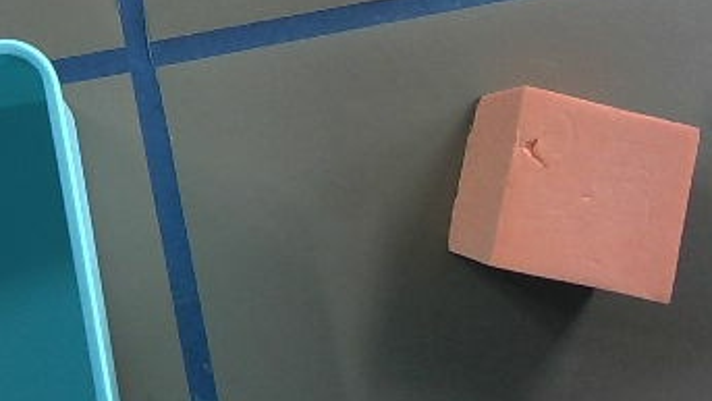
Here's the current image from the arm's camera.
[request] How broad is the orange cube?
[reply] Maybe 3.0 inches.
